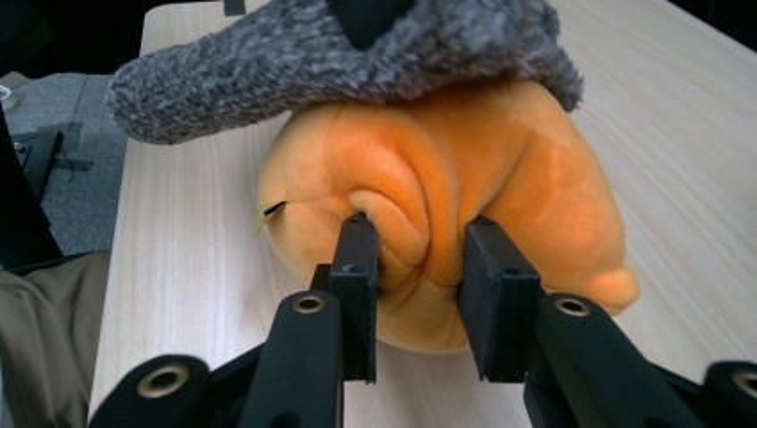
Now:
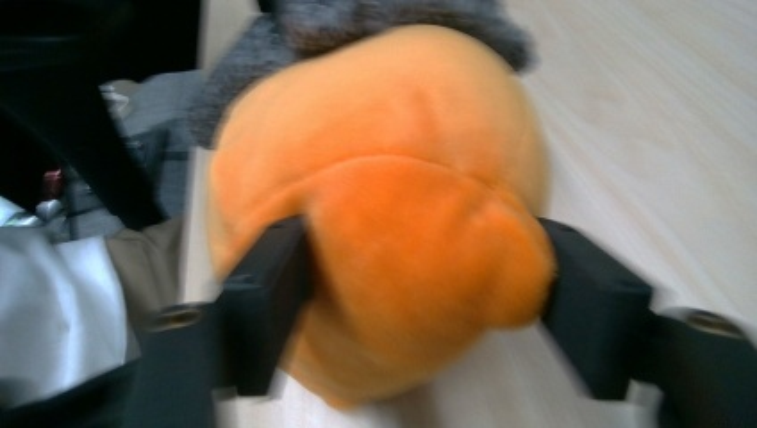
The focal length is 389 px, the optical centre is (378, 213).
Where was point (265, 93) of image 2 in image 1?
moved
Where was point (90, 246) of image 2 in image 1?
out of view
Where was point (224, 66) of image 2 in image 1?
moved
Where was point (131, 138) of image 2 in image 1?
[12, 137]
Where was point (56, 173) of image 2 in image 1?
out of view
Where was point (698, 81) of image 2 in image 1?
hidden
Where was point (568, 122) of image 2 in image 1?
hidden
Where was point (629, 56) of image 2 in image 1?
hidden
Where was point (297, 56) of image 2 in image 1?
moved
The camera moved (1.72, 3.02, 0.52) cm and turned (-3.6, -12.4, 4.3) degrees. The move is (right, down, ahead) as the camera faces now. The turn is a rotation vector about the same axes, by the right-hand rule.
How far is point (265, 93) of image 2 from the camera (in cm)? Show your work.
Match in image 1: it moved, so can't triangulate
Estimated depth ≈ 12.6 cm
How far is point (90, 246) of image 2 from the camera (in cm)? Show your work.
Match in image 1: out of view, so can't triangulate
Estimated depth ≈ 31.0 cm
